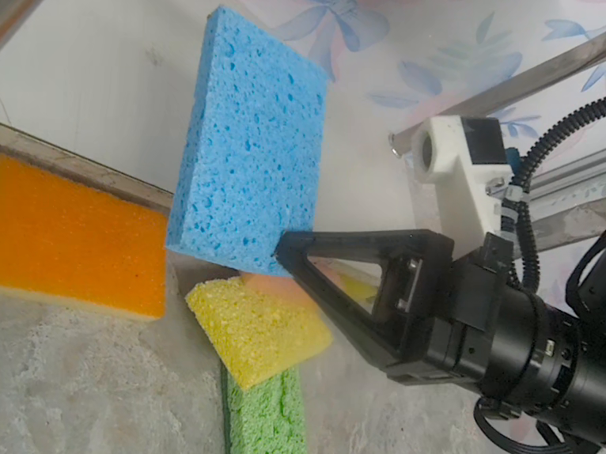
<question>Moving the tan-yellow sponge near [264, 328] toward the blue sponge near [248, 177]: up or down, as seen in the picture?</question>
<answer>up</answer>
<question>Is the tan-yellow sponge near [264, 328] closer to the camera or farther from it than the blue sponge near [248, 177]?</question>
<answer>farther</answer>
